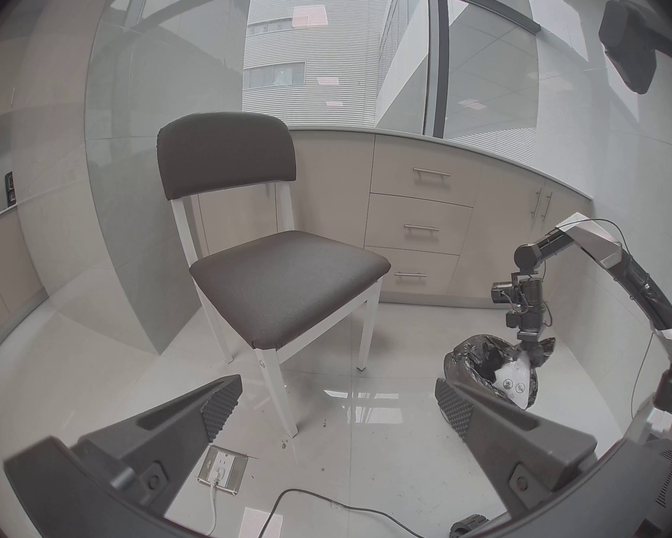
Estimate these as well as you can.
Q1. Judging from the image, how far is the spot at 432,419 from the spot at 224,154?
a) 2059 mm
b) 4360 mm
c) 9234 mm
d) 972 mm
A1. d

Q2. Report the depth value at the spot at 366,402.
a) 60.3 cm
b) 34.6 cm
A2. a

